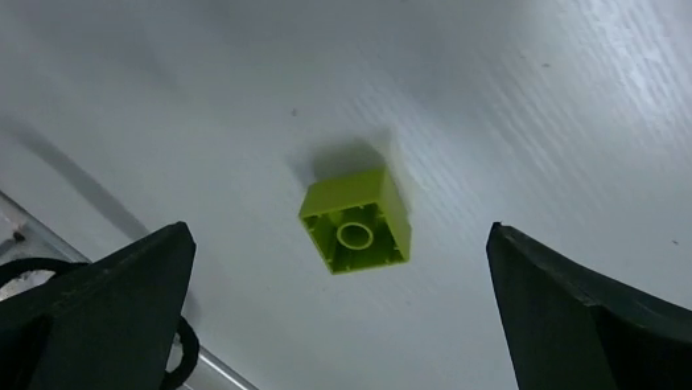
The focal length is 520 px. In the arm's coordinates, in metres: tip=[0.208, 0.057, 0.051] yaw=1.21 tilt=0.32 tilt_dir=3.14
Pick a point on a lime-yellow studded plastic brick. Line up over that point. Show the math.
Lime-yellow studded plastic brick: at (351, 214)
Going straight down, the gripper lands at: (357, 150)
Error right in the image ≈ 0.000 m
Error up in the image ≈ -0.016 m
Image right, in the arm's axes = (cos(yaw), sin(yaw)) = (cos(1.21), sin(1.21)) = (0.353, 0.936)
Image up, in the arm's axes = (-sin(yaw), cos(yaw)) = (-0.936, 0.353)
Move = error right × image right + error up × image up = 0.000 × (0.353, 0.936) + (-0.016) × (-0.936, 0.353) = (0.015, -0.006) m
New position = tip + move = (0.208, 0.057) + (0.015, -0.006) = (0.223, 0.051) m
Distance to move = √(0.015² + (-0.006)²) = 0.016 m
Lined up to begin with (within 0.02 m)? 0.016 < 0.02, so yes
